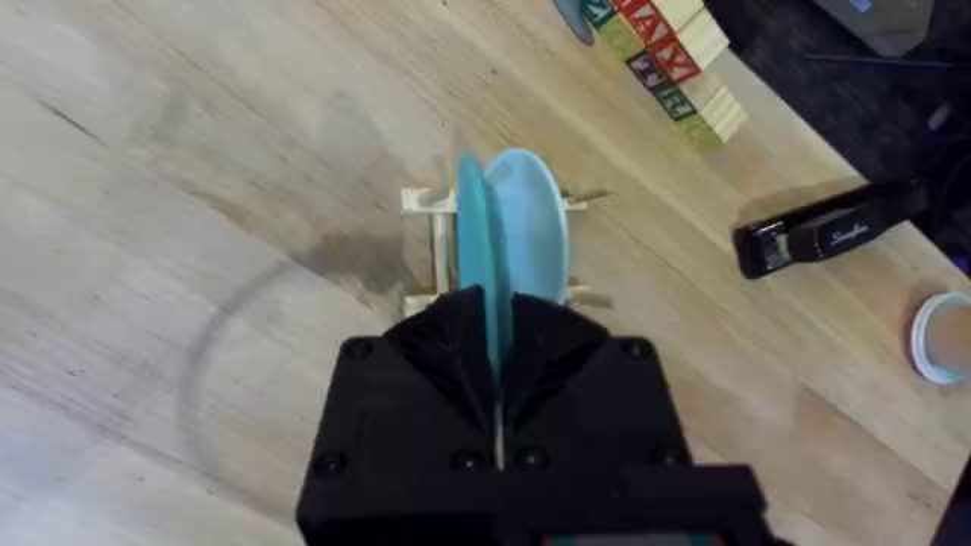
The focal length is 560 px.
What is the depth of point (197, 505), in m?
0.321
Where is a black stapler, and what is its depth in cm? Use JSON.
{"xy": [821, 229], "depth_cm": 38.6}
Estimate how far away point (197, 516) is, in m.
0.322
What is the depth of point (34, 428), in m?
0.297
